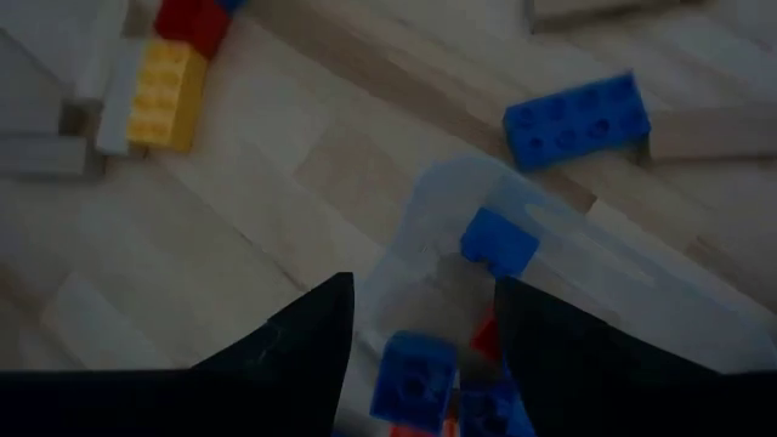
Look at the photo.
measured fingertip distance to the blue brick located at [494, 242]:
8.3 cm
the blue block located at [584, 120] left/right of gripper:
right
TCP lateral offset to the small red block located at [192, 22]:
left 13.2 cm
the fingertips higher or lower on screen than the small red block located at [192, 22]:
lower
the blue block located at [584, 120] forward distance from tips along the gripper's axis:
10.6 cm
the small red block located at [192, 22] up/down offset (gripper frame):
up 8.5 cm
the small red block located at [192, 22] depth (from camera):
23.7 cm
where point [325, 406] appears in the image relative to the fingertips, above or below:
below
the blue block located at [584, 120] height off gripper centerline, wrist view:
up 3.3 cm
